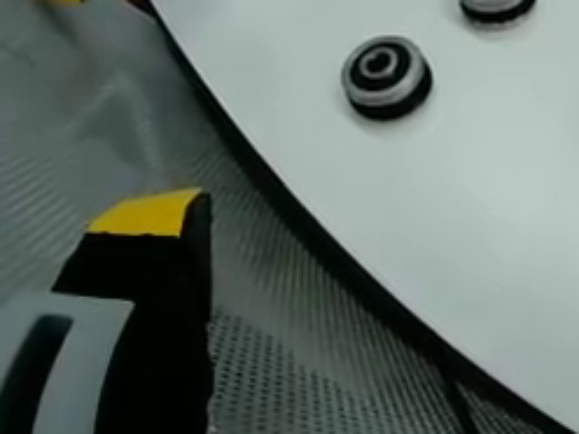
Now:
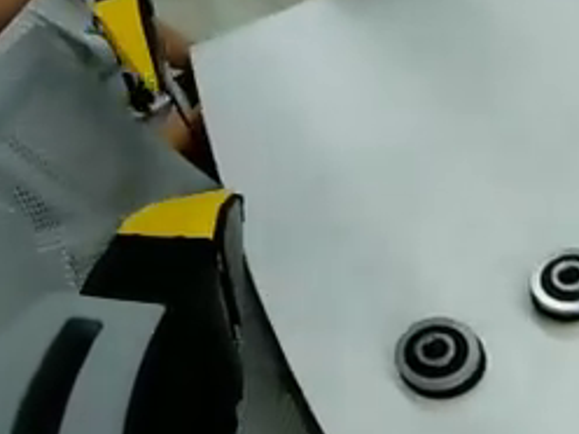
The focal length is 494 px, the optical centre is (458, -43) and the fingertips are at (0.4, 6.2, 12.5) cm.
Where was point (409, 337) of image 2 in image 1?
[353, 59]
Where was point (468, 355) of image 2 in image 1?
[410, 64]
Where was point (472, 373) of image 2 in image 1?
[418, 83]
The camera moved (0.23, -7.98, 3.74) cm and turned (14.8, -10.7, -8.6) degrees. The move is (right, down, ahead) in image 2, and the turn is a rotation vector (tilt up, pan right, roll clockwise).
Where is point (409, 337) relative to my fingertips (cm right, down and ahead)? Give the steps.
In image 1: (353, 59)
Lens distortion: too large to triangulate
Estimated depth ≈ 19.2 cm
Right of the camera ≈ -2.4 cm
Down from the camera ≈ 18.9 cm
From the fingertips = (right, down, depth) - fingertips = (-2.4, 18.9, 19.2) - (0.4, 6.2, 12.5) = (-2.8, 12.7, 6.7) cm
Between the fingers? no
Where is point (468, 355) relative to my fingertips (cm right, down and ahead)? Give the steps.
In image 1: (410, 64)
Lens distortion: too large to triangulate
Estimated depth ≈ 17.8 cm
Right of the camera ≈ 0.4 cm
Down from the camera ≈ 18.8 cm
From the fingertips = (right, down, depth) - fingertips = (0.4, 18.8, 17.8) - (0.4, 6.2, 12.5) = (0.0, 12.6, 5.3) cm
Between the fingers? no
